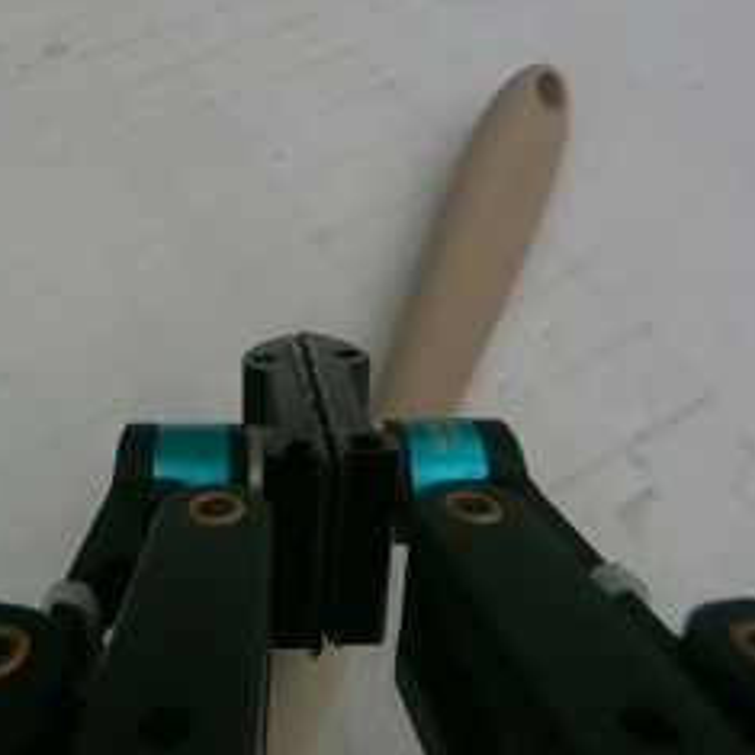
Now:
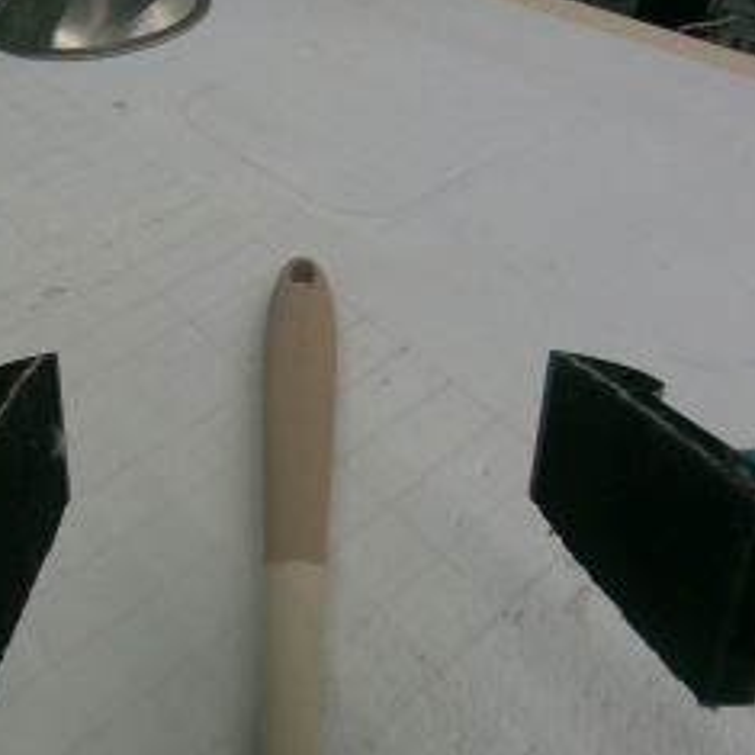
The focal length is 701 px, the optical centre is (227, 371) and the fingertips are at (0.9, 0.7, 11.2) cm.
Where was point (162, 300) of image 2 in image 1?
[181, 75]
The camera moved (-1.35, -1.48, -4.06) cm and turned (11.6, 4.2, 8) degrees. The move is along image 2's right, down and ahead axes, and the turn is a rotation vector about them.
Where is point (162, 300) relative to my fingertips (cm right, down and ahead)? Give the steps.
Match in image 1: (181, 75)
Lens distortion: small
With the camera's turn undone = (181, 75) rotated by (-11.6, -4.2, -8) degrees = (104, 241)
Shift in y = 241 − 300 = -59 px
Pixels from centre = 241 − 371 = -130 px
Depth = (focal length × move down − pixels from centre × move ahead) ÷ shift = (701 × (-1.48) − (-130) × (-4.06)) ÷ (-59) = (-1037.48 − 527.8) ÷ (-59) = -1565.28 ÷ (-59) = 26.5 cm
Right of the camera = (x − centre x) × depth ÷ focal length = (162 − 227) × 26.5 ÷ 701 = -2.5 cm
Down from the camera = (y − centre y) × depth ÷ focal length = (300 − 371) × 26.5 ÷ 701 = -2.7 cm
From the fingertips = (right, down, depth) − fingertips = (-2.5, -2.7, 26.5) − (0.9, 0.7, 11.2) = (-3.4, -3.4, 15.3) cm
Would the fingertips close on that exact spot? no
